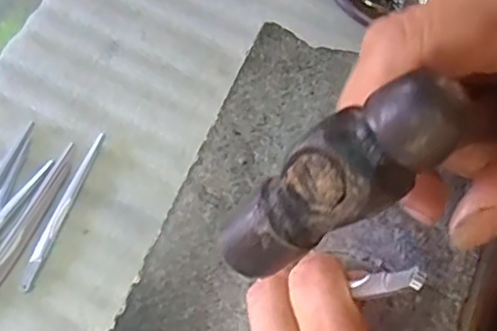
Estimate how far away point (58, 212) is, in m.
0.36
